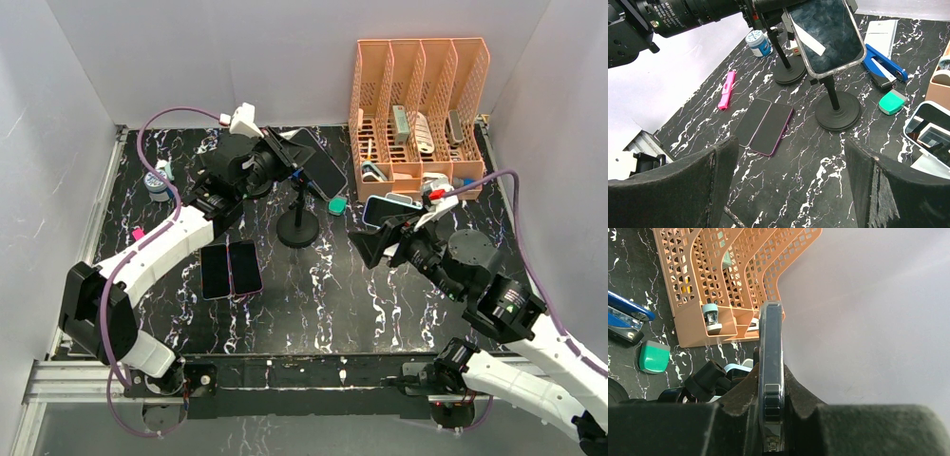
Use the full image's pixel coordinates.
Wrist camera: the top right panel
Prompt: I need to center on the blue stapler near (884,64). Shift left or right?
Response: right

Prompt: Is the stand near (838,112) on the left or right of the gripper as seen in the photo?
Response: right

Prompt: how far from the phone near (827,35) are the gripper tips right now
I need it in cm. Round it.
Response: 15

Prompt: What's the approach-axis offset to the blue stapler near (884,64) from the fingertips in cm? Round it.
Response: 34

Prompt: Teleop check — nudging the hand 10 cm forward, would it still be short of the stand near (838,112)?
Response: yes

